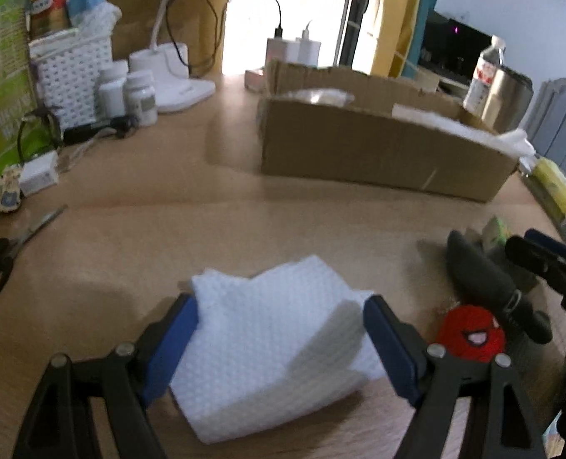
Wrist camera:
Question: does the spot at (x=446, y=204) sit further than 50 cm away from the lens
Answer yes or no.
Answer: No.

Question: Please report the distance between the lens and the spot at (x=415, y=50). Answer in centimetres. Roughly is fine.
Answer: The z-distance from the camera to the spot at (x=415, y=50) is 81 cm.

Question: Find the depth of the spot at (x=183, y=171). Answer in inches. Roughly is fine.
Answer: The spot at (x=183, y=171) sits 8 in from the camera.

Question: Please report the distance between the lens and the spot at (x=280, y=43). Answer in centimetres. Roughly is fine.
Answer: The distance from the camera to the spot at (x=280, y=43) is 27 cm.

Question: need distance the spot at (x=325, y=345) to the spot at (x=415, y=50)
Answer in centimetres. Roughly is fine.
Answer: Going straight from the spot at (x=325, y=345) to the spot at (x=415, y=50) covers 124 cm.

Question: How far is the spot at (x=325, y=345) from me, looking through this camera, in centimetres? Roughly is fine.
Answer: The depth of the spot at (x=325, y=345) is 11 cm.

